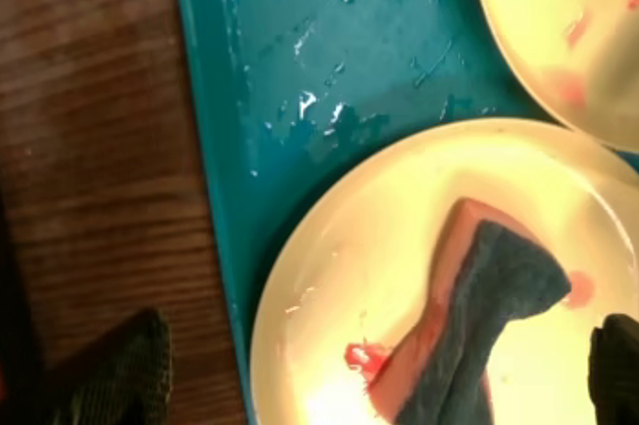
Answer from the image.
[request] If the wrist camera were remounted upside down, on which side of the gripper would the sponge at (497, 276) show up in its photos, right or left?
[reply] left
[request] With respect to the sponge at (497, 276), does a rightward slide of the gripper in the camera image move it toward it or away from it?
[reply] toward it
